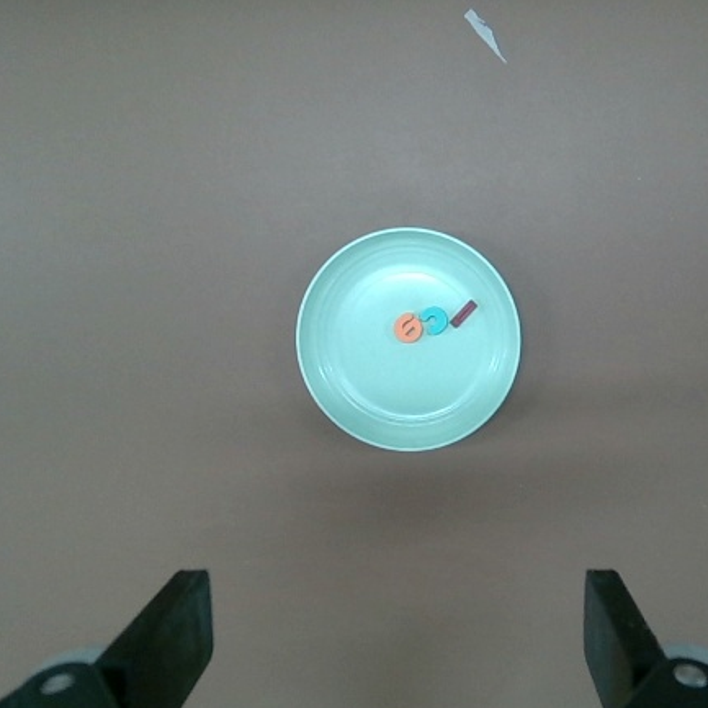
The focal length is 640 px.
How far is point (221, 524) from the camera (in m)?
0.607
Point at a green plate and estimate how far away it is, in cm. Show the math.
Location: (403, 422)
Opposite edges: (296, 339), (522, 339)
Size in the image = 522 − 296 = 226 px
Real size ≈ 19.8 cm
Distance from the camera = focal length × real size ÷ size in the image = 640 × 19.8 ÷ 226 = 56.1 cm
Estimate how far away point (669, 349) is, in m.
0.578
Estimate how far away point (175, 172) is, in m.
0.567
